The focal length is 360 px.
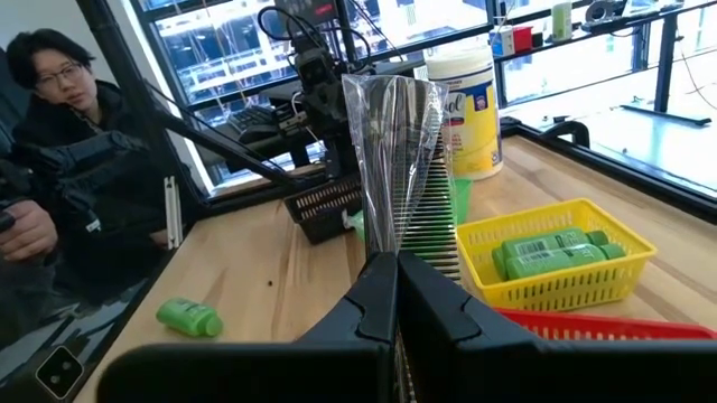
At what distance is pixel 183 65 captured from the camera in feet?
11.061

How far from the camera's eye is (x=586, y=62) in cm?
364.8

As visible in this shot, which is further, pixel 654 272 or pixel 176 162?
pixel 176 162

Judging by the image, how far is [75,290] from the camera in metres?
0.780

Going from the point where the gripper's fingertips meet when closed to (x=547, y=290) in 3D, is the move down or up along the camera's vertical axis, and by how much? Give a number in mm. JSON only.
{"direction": "down", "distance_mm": 58}

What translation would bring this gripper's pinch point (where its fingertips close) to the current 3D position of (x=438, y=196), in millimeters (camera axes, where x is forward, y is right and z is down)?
(11, 14, -21)

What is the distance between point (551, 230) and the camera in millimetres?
402

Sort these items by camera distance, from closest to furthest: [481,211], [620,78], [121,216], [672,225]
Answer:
[672,225]
[481,211]
[121,216]
[620,78]

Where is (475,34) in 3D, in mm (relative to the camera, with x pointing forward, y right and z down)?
(3565, 1083, -1662)

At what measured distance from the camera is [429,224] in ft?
0.383

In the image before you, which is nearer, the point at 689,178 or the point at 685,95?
the point at 689,178

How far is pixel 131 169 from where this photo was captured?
88.2 centimetres

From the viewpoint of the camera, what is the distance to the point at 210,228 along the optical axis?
2.464 ft

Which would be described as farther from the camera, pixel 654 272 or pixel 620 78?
pixel 620 78

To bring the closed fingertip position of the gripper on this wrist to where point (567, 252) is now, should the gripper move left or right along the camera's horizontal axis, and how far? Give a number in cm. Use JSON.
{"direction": "right", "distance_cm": 17.5}

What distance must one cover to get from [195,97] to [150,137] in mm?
3138

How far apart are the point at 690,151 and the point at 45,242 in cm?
336.7

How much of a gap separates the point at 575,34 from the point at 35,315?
10.260 feet

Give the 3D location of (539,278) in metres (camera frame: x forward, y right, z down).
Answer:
(0.309, 0.148, 0.064)

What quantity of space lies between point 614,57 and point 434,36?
1866 mm

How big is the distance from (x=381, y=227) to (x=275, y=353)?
0.078m

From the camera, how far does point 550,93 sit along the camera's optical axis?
3720mm

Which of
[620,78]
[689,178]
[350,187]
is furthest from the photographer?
[620,78]

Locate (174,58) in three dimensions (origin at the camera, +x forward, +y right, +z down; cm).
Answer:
(334.4, -177.0, -133.5)

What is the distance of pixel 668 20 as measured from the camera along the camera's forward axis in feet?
9.499

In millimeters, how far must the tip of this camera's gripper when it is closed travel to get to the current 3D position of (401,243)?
6

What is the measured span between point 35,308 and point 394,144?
0.964 metres
